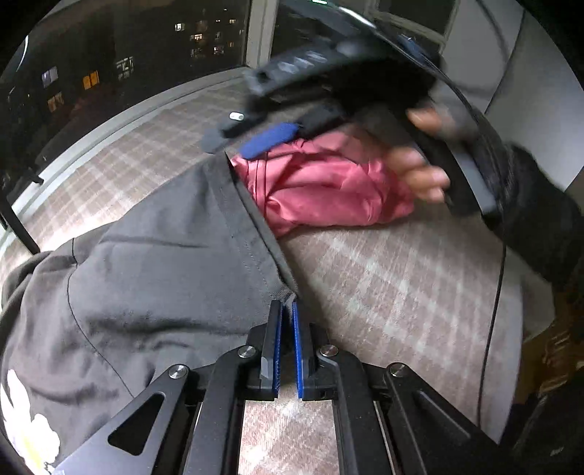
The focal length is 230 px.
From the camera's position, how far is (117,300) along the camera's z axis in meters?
0.131

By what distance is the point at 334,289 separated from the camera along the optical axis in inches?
7.70

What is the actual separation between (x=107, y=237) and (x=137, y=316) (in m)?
0.086

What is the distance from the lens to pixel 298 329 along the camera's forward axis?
3.59 inches

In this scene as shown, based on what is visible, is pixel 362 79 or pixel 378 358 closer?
pixel 362 79

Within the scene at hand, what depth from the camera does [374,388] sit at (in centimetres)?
6.2

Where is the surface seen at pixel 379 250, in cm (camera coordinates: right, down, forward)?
(9.5, 0.3, 22.5)

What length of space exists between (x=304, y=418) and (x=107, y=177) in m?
0.371

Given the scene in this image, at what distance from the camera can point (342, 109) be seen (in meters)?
0.109

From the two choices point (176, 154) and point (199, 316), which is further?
point (176, 154)

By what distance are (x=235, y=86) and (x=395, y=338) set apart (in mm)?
581

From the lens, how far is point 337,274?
0.203 meters

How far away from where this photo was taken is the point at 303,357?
2.89 inches

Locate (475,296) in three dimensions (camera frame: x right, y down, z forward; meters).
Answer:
(0.235, 0.063, 0.208)

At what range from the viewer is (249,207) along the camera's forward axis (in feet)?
0.558

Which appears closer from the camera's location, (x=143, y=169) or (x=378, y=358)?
(x=378, y=358)

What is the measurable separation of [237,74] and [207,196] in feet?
1.771

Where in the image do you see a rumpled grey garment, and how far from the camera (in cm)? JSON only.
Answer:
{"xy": [164, 285], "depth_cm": 14.1}
